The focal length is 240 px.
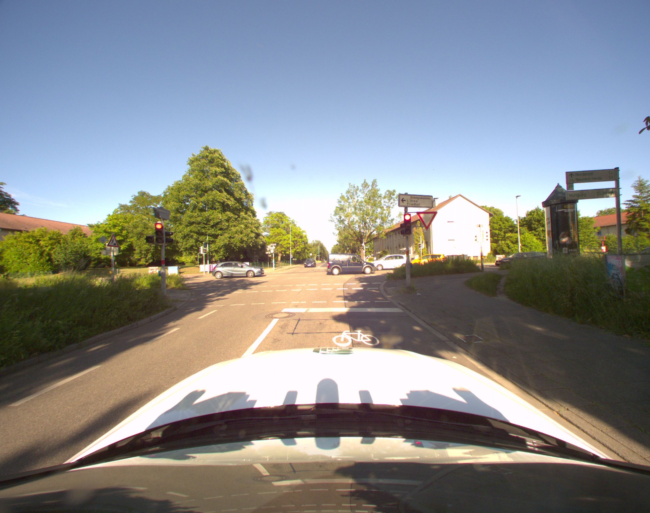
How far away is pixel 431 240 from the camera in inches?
1461

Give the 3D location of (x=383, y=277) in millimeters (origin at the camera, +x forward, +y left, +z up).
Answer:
(16396, -3647, -1488)

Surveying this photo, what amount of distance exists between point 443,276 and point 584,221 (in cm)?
3455

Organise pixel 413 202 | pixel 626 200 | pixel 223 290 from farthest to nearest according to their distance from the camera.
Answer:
pixel 626 200, pixel 223 290, pixel 413 202

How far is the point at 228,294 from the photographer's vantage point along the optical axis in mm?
10780

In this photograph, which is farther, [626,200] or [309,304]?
[626,200]

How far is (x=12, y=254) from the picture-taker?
2942cm

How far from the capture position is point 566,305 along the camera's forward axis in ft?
17.4

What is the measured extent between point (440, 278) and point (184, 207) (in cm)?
3497

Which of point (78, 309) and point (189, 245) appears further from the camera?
point (189, 245)

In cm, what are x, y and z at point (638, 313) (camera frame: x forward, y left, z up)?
(414, -525, -98)

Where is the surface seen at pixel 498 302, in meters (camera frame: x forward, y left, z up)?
(6.86, -4.78, -1.32)

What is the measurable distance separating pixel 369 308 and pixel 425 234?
35275 mm

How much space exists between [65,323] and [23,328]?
0.59 m

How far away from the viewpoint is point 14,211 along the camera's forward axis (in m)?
48.9

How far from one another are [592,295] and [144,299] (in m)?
10.4

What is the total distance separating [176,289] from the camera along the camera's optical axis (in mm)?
13298

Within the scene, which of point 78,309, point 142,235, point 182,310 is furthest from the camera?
point 142,235

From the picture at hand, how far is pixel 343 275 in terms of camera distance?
19.4 meters

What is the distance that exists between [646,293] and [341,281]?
37.4 feet

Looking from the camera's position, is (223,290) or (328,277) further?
(328,277)

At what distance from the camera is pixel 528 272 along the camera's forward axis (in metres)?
6.85

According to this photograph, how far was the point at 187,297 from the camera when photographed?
10.7 m
